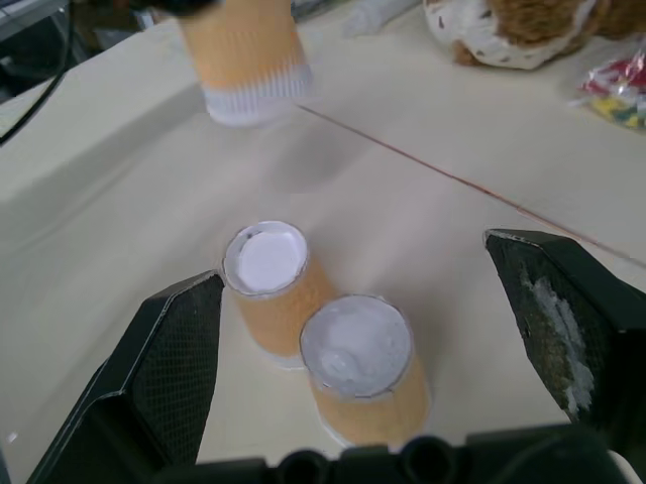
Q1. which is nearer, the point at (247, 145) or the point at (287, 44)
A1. the point at (287, 44)

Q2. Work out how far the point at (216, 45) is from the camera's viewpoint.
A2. 209 mm

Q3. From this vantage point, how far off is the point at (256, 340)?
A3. 249 mm

